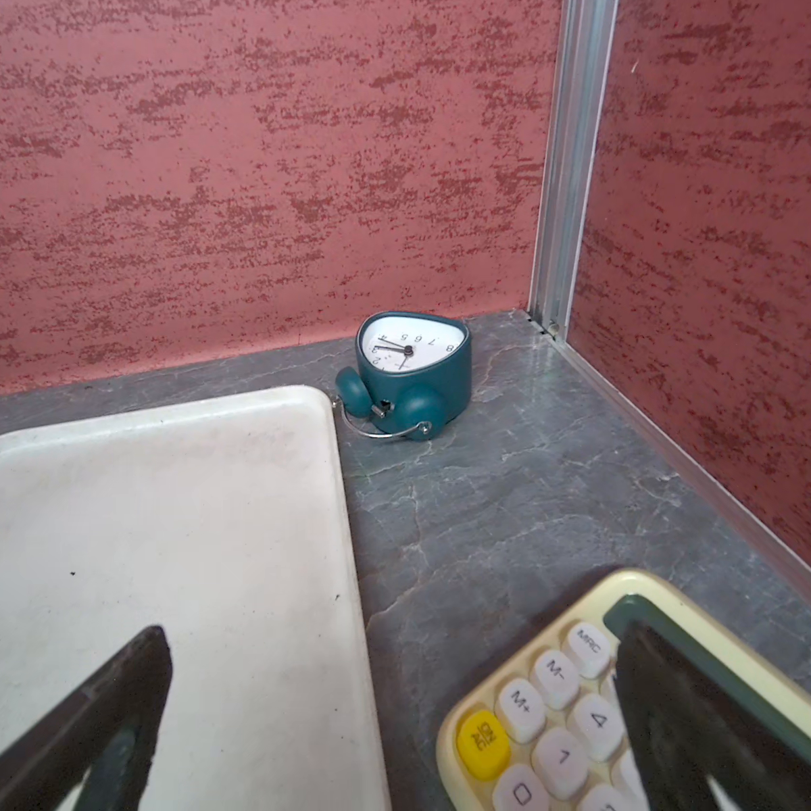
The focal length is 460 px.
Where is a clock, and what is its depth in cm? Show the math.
Position in the image: (405, 390)
Endpoints: (339, 372), (470, 378)
Span in the image = √((470 - 339)² + (378 - 372)²) = 131 px
Real span ≈ 9.2 cm
Depth = focal length × real span / span in the image = 460 × 9.2 / 131 = 32.3 cm
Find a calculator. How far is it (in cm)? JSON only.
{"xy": [634, 714], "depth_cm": 8.7}
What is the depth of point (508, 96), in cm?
41.0
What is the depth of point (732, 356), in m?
0.315
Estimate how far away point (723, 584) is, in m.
0.226
